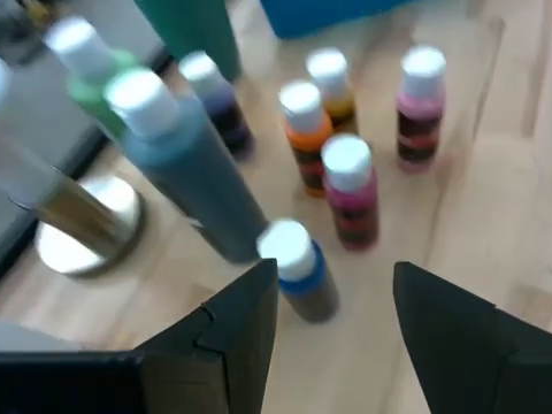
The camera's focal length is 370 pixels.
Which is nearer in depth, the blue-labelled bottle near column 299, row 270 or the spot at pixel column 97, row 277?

blue-labelled bottle near column 299, row 270

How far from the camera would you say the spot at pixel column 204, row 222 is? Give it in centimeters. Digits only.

24.4

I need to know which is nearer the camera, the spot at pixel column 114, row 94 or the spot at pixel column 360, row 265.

spot at pixel column 114, row 94

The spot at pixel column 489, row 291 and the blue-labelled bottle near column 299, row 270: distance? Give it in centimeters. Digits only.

14.3

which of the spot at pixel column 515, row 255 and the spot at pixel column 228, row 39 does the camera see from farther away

spot at pixel column 228, row 39

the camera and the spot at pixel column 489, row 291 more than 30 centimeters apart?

no

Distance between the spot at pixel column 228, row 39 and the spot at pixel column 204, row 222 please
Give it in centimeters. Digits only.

23.4

